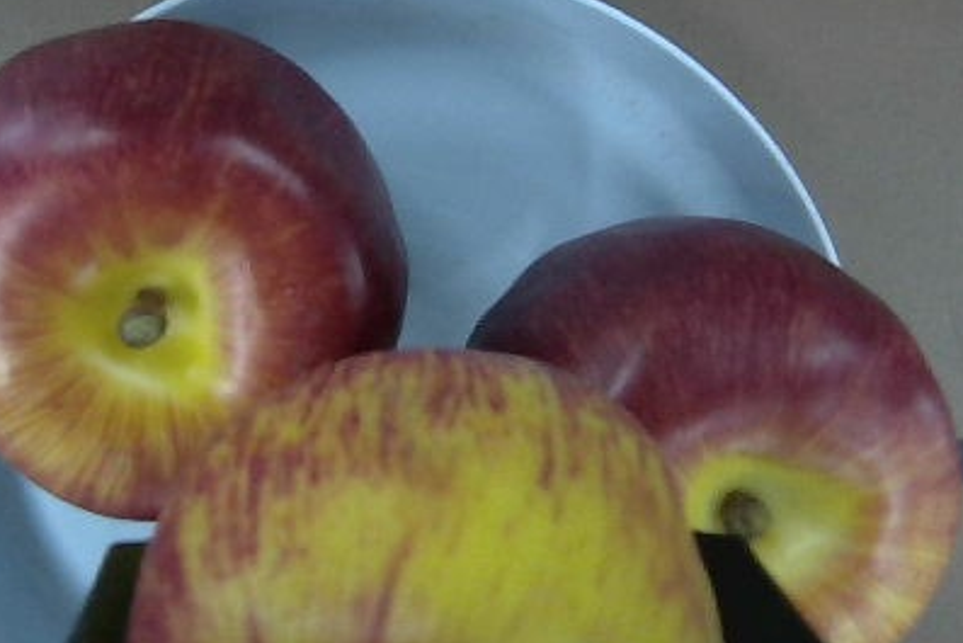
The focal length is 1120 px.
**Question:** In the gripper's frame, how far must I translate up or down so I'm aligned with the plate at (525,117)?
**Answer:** 6.5 cm up

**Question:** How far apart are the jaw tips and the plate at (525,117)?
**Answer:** 9.6 cm

